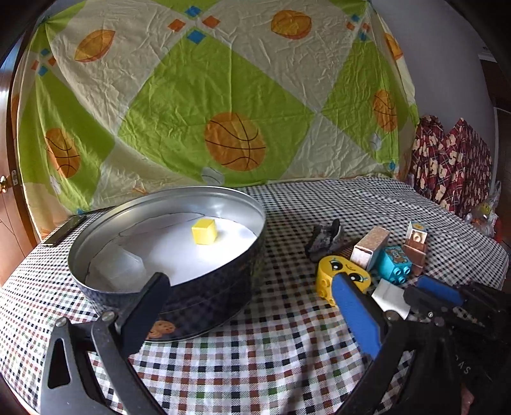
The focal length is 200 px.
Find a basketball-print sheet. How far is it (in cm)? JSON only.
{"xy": [133, 98], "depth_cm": 35.6}
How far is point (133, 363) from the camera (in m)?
0.12
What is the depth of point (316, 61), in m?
0.41
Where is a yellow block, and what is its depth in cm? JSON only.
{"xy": [204, 228], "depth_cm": 27.1}
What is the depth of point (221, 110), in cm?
42.6
